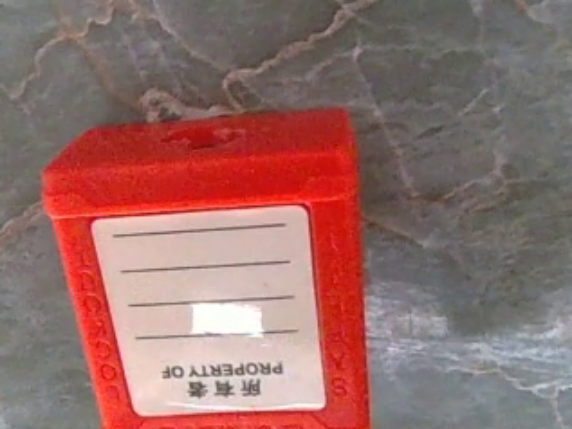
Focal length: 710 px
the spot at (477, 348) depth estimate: 114 mm
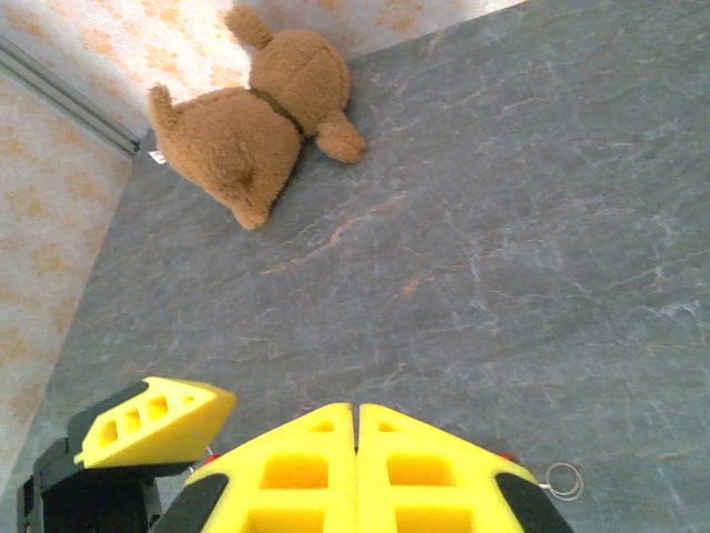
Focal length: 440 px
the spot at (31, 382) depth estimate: 659 mm
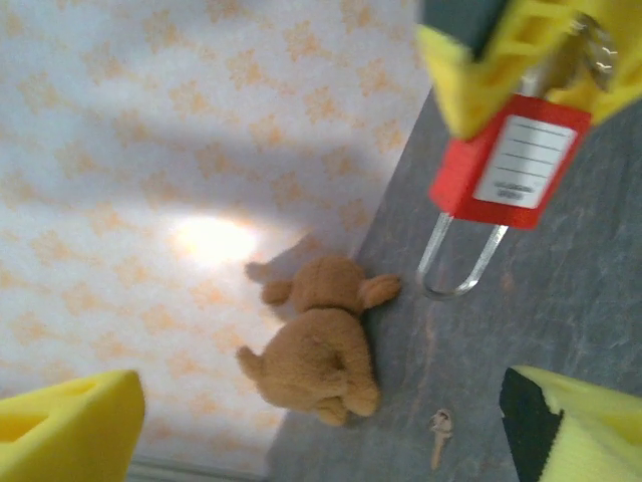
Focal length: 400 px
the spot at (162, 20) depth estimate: 545 mm
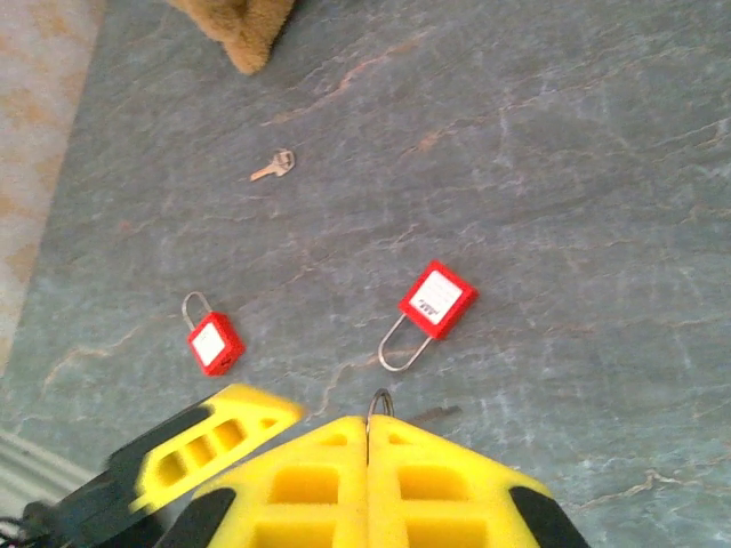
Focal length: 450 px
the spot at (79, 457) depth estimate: 480 mm
